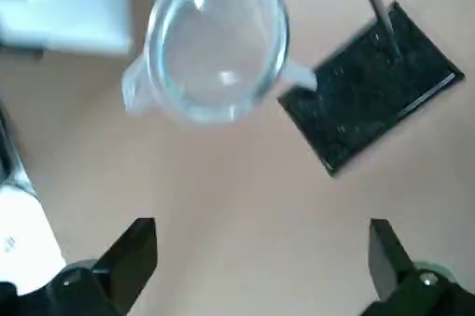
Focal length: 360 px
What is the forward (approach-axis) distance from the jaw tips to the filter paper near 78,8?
~6.3 cm
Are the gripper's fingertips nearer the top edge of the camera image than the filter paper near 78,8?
no
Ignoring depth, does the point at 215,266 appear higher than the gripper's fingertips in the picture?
no
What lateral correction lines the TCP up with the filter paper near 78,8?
left: 11.2 cm
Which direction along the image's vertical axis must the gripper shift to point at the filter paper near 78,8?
up
